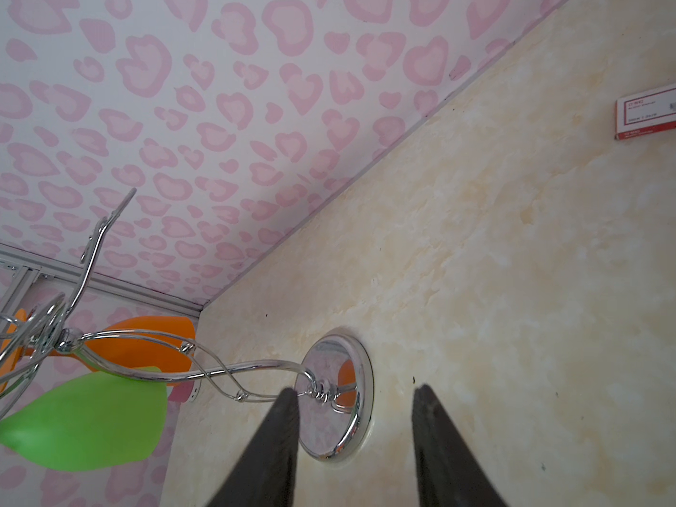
Query: Can you tell me the distance from the gripper's fingers to the red-and-white box at pixel (670, 105)?
Result: 37.1 cm
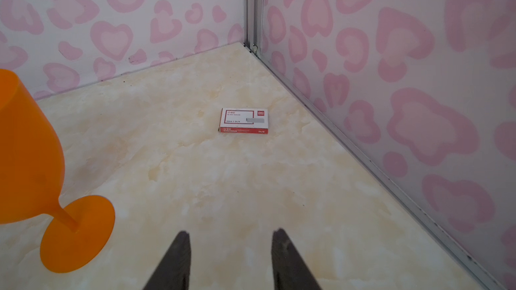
Query: Can you tell me the distance from the gripper's fingers to the small box at pixel (244, 121)?
Result: 23.3 cm
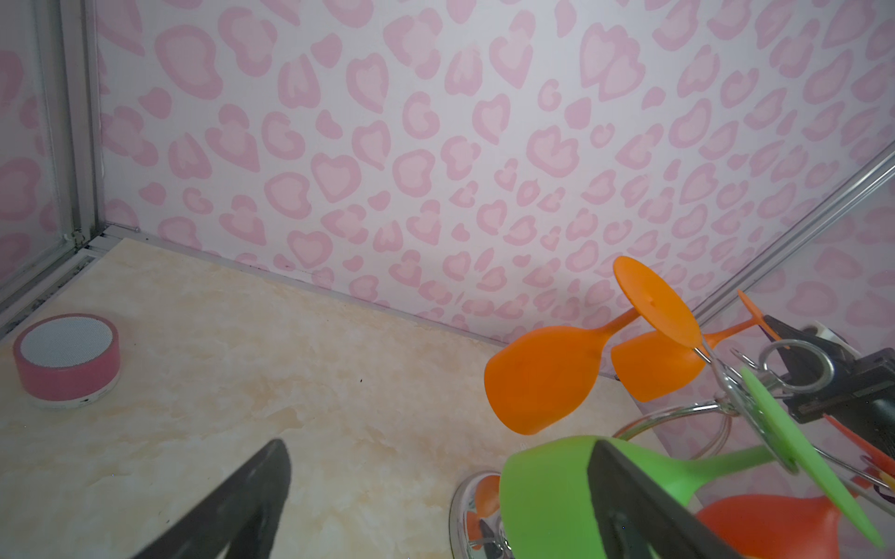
Query: Can you tell me the distance from the gripper's fingers to the round pink speaker at pixel (68, 360)?
Result: 36.0 cm
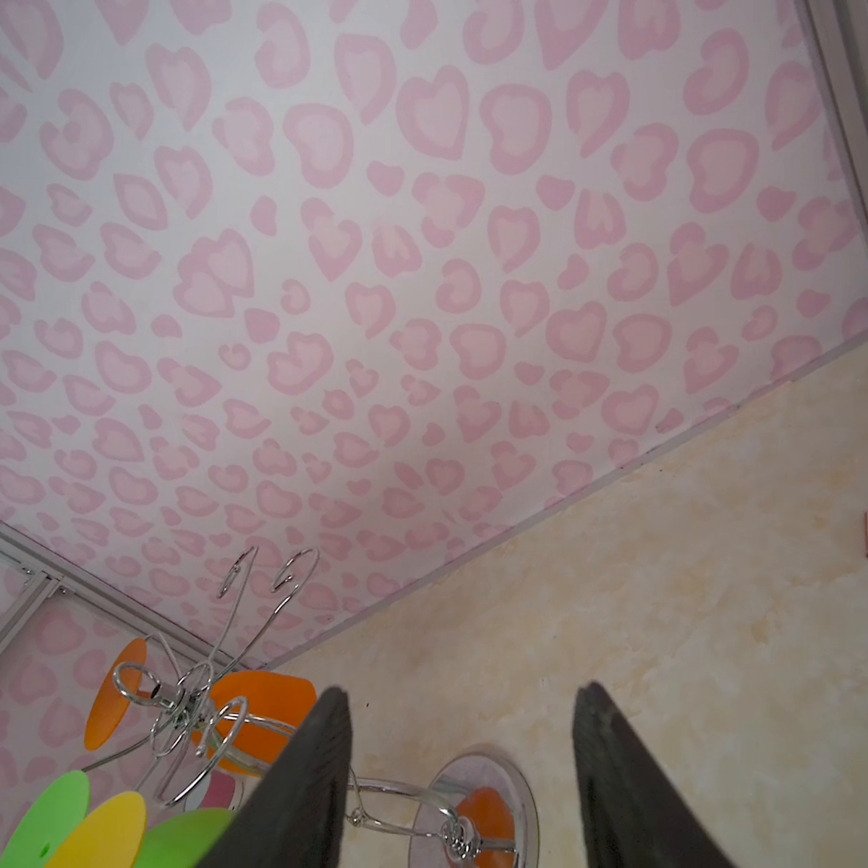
Query: Can you tell me the distance from the gripper's fingers to the rack at pixel (186, 702)?
Result: 30.9 cm
